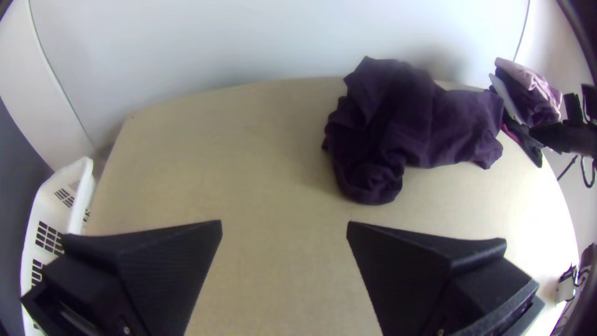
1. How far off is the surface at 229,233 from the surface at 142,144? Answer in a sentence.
From the surface at 142,144 to the surface at 229,233 it is 273 mm.
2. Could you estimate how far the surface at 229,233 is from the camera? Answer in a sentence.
The image puts the surface at 229,233 at a depth of 249 mm.
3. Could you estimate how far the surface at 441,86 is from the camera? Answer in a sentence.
Looking through the camera, the surface at 441,86 is about 438 mm away.
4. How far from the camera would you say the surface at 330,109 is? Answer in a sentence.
Looking through the camera, the surface at 330,109 is about 375 mm away.
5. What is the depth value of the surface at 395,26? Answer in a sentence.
Along the camera's viewing axis, the surface at 395,26 is 437 mm out.
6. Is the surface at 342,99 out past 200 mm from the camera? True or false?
true
